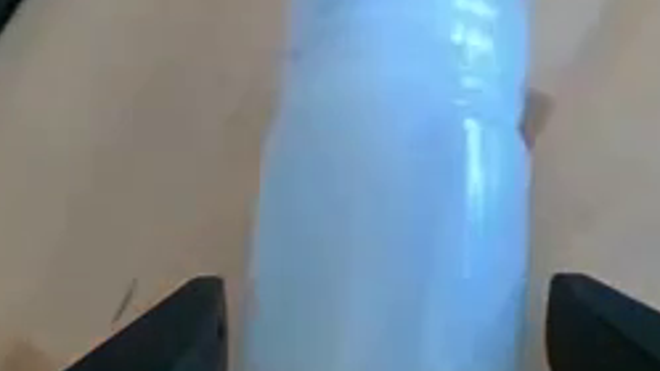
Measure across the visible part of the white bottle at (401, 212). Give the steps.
Physical size ≈ 3.1 cm
Opposite edges: (261, 201), (525, 223)
Size in pixels = sqrt((525 - 261)^2 + (223 - 201)^2) = 265 px
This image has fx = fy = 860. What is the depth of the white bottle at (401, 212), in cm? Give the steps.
Distance = focal length * physical size / size in pixels = 860 * 3.1 / 265 = 10.1 cm
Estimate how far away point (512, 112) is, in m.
0.106
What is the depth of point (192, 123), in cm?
13.8
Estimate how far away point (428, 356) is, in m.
0.094
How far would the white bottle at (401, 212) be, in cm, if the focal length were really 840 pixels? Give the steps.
Distance = focal length * physical size / size in pixels = 840 * 3.1 / 265 = 9.8 cm
